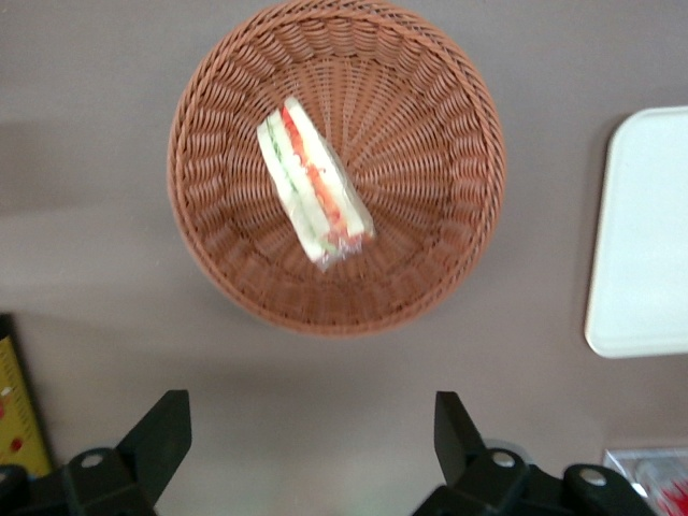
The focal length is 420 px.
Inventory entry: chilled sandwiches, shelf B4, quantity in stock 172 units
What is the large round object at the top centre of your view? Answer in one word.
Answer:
Basket
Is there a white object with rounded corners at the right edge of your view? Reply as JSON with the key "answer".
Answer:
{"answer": "yes"}
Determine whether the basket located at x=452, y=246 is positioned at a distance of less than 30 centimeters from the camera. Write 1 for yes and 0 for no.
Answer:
0
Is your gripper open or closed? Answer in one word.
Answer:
Open
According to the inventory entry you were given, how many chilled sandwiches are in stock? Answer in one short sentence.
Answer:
There are 172 units in stock.
